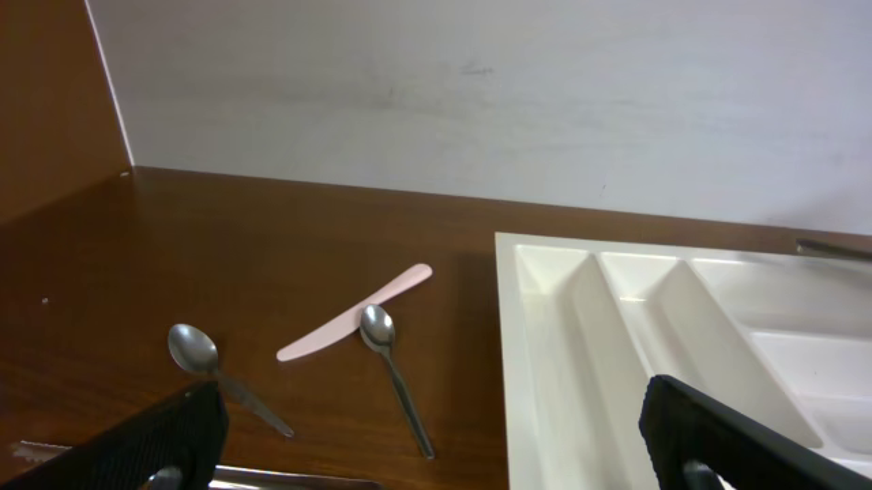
Q1. Which way is the pink knife from the fingertips, left or right, and how far? In cm, please. Just the number. Count right as positive.
A1. -8.5

Q2. How much approach distance remains between the fingertips and the pink knife? In cm, please. Just the number.
A2. 22.5

Q3. Along the approach vector, what's the offset from the TCP to the spoon near <192, 346>? In cm, please. Just the number.
A3. 18.4

Q4. From this vantage point, how far off is the large white plastic cutlery tray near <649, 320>? In cm, please. Just the number.
A4. 40.1

Q5. Is the spoon near <192, 346> leftward or rightward of the gripper?
A5. left

Q6. Is the large white plastic cutlery tray to the gripper's left or to its right?
A6. right

